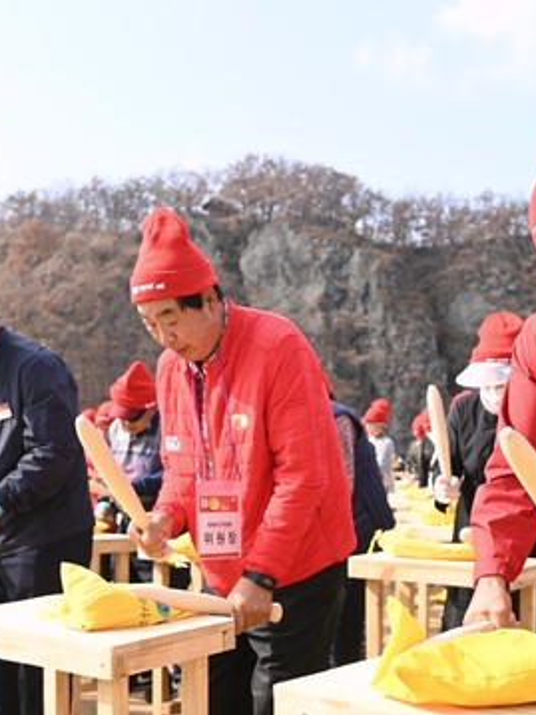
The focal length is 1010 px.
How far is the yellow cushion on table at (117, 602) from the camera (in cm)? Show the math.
Opposite edges: (60, 566), (195, 614)
Actual span ≈ 36.1 cm
Apparent span = √((195 - 60)² + (614 - 566)²) = 143 px
Distance = focal length × actual span / apparent span = 1010 × 36.1 / 143 = 255.0 cm
